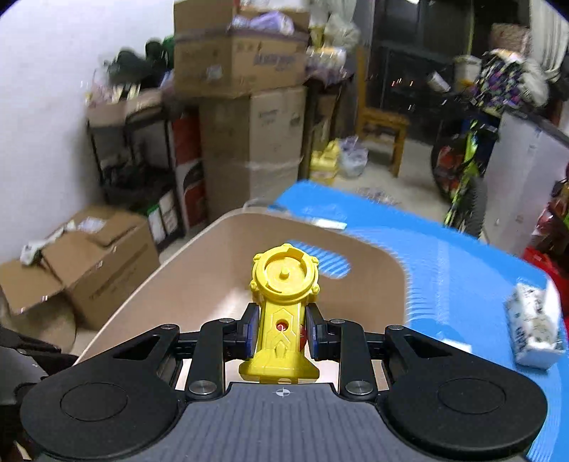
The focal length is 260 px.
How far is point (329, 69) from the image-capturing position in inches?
39.66

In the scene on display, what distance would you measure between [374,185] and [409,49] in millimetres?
1873

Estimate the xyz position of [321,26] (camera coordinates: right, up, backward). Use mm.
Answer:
(227, 1449, -1256)

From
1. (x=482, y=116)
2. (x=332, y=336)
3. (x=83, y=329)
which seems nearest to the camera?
(x=332, y=336)

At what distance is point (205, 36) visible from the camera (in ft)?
1.842

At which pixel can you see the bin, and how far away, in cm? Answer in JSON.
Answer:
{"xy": [199, 270], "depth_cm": 25.9}

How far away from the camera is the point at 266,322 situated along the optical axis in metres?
0.121

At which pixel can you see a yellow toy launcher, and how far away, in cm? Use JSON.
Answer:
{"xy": [283, 295], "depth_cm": 12.5}

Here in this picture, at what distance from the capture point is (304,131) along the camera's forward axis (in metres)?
1.150

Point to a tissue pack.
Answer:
(533, 334)

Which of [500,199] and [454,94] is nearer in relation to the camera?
[454,94]

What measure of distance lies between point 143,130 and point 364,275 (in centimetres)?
102.4

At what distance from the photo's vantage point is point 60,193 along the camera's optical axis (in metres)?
0.764

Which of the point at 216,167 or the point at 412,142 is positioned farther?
the point at 412,142

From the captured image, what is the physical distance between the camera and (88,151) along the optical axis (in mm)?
814

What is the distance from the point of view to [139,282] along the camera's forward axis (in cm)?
86.8

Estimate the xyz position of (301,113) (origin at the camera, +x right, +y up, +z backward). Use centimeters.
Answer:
(6.4, 58.3, -103.0)

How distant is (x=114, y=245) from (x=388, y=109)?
288.2cm

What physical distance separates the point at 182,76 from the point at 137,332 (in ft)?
2.727

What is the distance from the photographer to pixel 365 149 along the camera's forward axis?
162.7 cm
